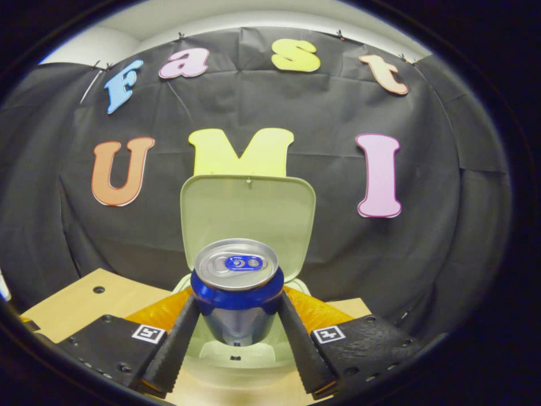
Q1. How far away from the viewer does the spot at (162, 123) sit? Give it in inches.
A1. Estimated at 19.9in.

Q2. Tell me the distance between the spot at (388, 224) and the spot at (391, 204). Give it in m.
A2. I get 0.078m.

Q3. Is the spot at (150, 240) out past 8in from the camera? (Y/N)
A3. Y.

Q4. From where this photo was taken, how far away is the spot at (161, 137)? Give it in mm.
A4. Its depth is about 511mm.

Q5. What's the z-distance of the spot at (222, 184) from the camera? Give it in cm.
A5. Estimated at 23.1cm.

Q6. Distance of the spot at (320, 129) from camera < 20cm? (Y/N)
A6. N.

